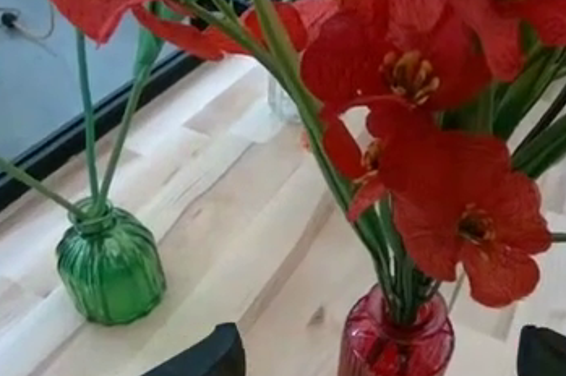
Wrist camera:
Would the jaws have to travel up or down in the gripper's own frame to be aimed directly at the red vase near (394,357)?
down

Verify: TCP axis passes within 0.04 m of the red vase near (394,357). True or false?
false

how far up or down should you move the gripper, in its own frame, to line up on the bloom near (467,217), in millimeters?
up by 25 mm

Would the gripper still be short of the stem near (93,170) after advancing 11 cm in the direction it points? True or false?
true

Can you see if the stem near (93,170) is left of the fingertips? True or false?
true

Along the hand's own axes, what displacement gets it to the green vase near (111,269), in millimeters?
left by 156 mm, down by 68 mm, forward by 216 mm

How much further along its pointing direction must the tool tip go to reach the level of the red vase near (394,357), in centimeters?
approximately 10.5 cm

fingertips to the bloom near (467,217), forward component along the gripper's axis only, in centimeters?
approximately 1.0 cm

